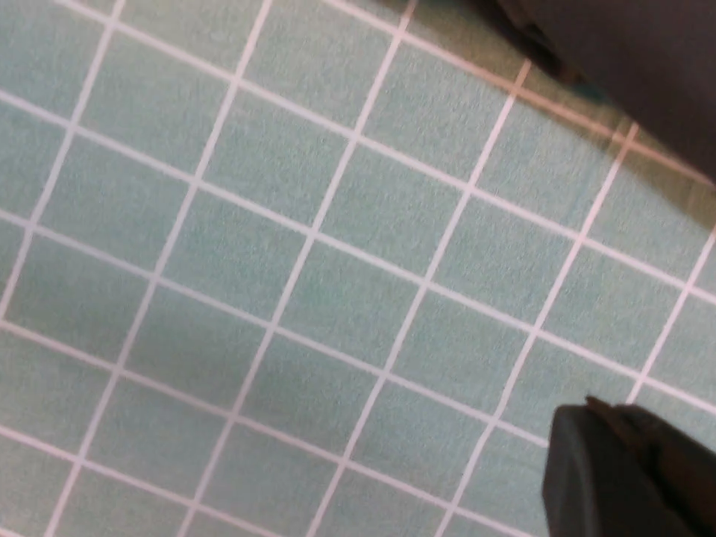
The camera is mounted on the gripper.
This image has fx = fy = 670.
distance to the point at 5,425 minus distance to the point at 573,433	163mm
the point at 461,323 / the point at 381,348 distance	33mm
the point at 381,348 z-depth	266mm
